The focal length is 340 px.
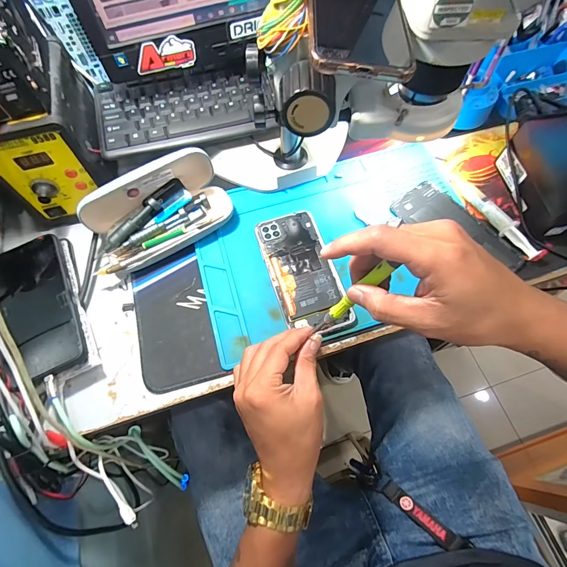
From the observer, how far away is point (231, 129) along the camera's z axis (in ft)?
1.454

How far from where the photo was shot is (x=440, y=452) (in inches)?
17.73

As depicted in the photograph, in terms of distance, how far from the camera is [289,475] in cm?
28.0

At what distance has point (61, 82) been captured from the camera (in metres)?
0.363

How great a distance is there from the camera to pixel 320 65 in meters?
0.244

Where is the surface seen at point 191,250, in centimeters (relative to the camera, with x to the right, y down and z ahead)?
(-11.3, -4.1, 41.9)

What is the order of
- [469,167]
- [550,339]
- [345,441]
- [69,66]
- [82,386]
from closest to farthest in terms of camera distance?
[550,339]
[82,386]
[69,66]
[469,167]
[345,441]

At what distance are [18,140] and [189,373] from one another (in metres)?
0.287

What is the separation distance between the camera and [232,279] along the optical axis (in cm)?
40.1

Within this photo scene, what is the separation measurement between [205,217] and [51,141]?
0.562 feet

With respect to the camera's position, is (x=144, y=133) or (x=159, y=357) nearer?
(x=159, y=357)

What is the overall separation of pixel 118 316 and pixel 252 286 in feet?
0.515

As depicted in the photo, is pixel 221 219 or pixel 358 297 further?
pixel 221 219

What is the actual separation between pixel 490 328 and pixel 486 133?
0.396 metres

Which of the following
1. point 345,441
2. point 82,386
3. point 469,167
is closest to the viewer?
point 82,386

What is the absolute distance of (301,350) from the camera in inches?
12.77

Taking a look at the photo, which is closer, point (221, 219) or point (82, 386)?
point (82, 386)

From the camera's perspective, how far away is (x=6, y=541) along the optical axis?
1.019 ft

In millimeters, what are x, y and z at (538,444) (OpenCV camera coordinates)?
(697, 440, 926)

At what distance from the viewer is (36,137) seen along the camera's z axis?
1.116 feet

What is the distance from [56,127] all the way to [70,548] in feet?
1.489

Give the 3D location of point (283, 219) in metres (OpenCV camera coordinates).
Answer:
(0.000, -0.079, 0.421)

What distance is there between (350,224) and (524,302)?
23.4 centimetres
